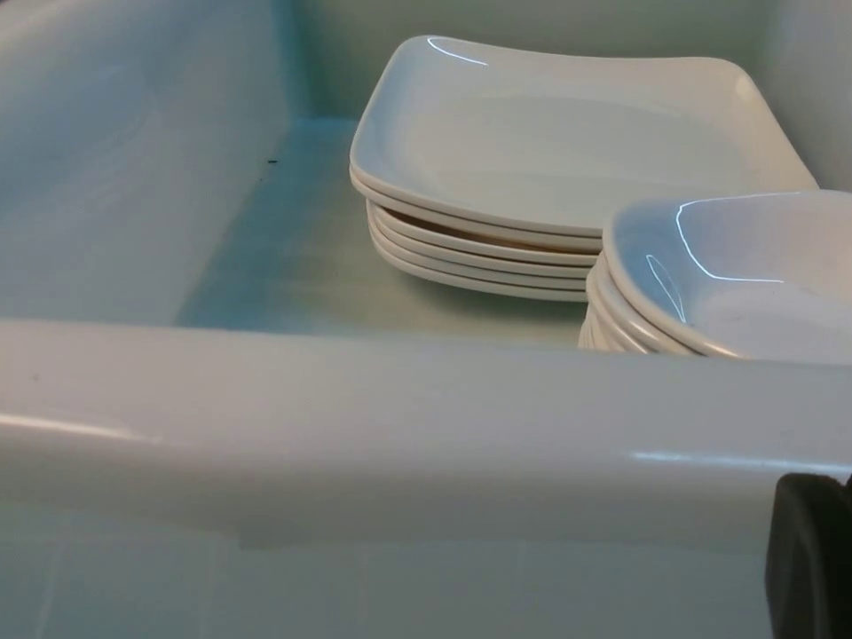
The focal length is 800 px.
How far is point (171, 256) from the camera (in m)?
0.384
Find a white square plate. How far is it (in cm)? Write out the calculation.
Position in the image: (514, 138)
Endpoints: (360, 124), (799, 159)
Apparent span = sqrt((799 - 360)^2 + (159 - 124)^2) = 440 px
Actual span: about 24.0 cm
Depth = focal length * actual span / apparent span = 800 * 24.0 / 440 = 43.6 cm
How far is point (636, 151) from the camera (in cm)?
46.1
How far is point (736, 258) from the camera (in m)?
0.301
